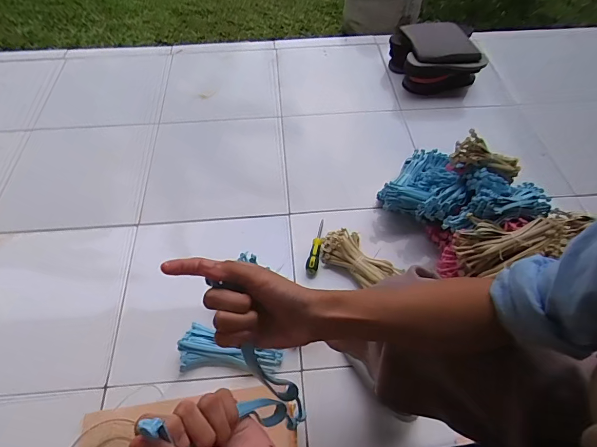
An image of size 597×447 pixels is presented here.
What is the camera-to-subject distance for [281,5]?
6.593ft

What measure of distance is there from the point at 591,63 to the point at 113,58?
1.655 meters

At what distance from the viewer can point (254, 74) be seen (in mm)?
1326

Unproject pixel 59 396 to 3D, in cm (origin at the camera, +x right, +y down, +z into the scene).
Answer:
(-47.4, 34.3, 74.0)

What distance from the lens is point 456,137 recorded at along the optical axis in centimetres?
129.8

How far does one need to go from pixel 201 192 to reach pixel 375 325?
4.096 feet

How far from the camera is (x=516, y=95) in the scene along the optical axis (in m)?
1.219

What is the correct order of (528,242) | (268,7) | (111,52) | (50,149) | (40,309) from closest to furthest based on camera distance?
1. (528,242)
2. (40,309)
3. (50,149)
4. (111,52)
5. (268,7)

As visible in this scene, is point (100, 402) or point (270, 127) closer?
point (100, 402)

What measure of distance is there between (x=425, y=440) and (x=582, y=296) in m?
0.547

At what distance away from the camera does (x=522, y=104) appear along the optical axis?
1225 millimetres

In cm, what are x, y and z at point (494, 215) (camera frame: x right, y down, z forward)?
(40.3, -1.7, 76.6)

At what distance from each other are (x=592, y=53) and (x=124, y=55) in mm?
1633

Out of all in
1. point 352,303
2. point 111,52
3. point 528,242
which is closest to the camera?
point 352,303

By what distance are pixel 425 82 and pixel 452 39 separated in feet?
0.655

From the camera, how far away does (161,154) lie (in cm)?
129.4

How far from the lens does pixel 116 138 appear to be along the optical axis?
1203mm

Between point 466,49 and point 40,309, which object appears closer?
point 40,309

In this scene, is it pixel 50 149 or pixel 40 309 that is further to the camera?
pixel 50 149

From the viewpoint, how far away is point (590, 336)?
0.296 meters

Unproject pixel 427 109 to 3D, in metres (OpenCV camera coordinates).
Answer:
(0.419, -0.370, 1.212)

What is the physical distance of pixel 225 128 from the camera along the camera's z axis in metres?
1.237

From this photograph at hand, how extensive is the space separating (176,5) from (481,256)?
2000 mm
